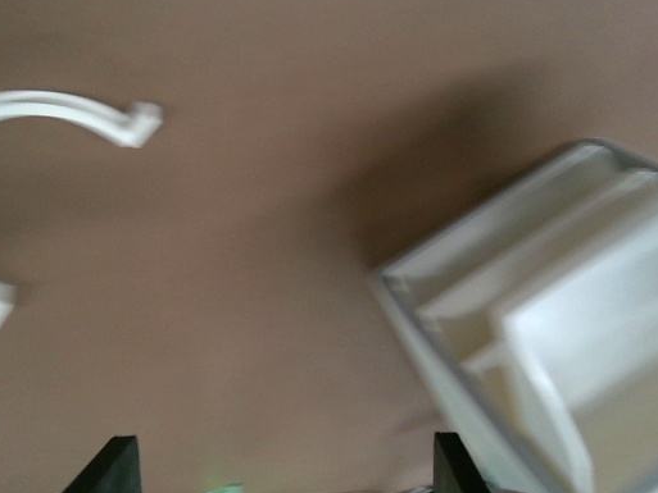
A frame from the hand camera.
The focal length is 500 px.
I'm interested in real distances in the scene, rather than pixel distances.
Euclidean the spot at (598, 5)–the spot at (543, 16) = 0.06 m
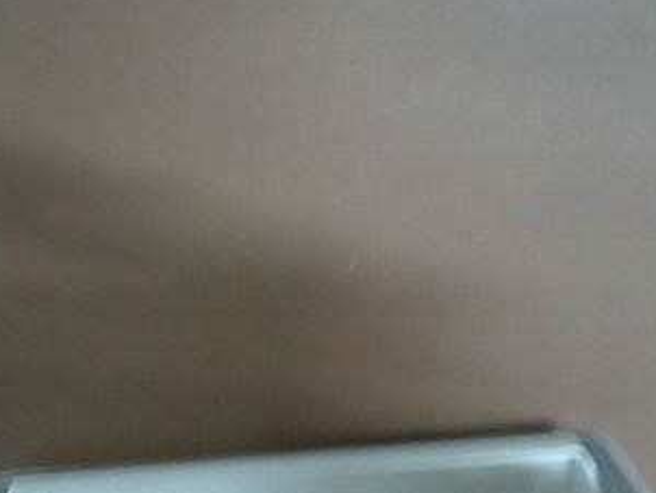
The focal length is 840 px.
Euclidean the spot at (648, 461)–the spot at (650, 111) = 0.17 m
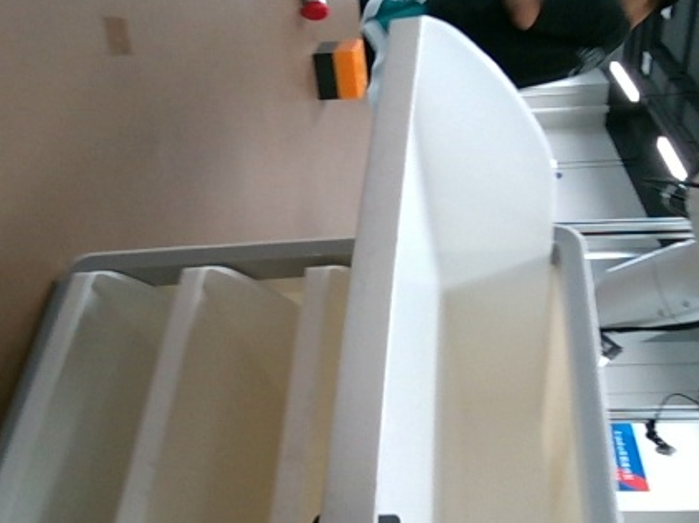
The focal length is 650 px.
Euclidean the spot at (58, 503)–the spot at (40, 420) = 0.04 m
